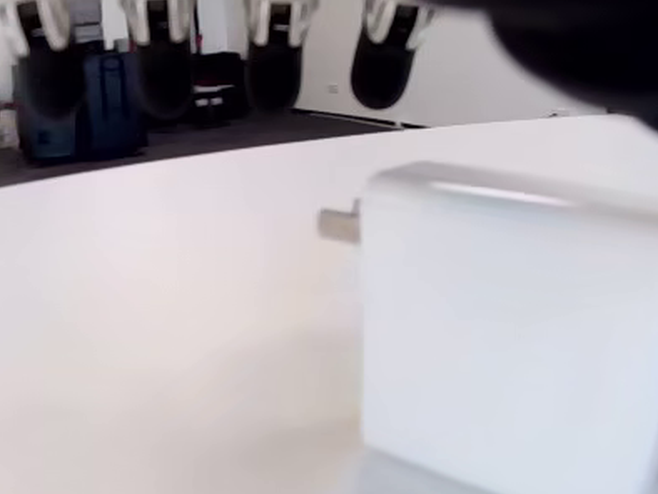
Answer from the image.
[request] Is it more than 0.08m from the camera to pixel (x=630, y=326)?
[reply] Yes.
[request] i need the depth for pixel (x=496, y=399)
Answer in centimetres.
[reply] 12.1cm.
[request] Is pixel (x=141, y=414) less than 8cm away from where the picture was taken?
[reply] No.
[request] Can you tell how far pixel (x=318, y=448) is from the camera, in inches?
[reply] 5.8in.
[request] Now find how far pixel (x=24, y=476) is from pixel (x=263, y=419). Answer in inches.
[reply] 2.2in.
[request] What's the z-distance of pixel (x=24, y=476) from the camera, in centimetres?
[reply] 13.3cm.
